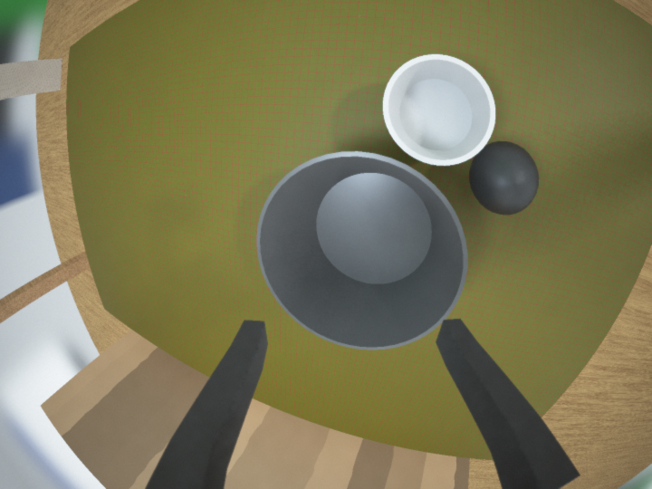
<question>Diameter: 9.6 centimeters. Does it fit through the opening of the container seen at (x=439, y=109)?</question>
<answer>no</answer>
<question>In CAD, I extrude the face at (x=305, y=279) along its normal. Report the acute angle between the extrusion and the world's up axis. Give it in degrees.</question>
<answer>74</answer>
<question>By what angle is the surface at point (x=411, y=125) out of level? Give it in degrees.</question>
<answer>0</answer>
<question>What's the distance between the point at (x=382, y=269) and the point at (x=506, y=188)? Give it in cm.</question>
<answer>14.3</answer>
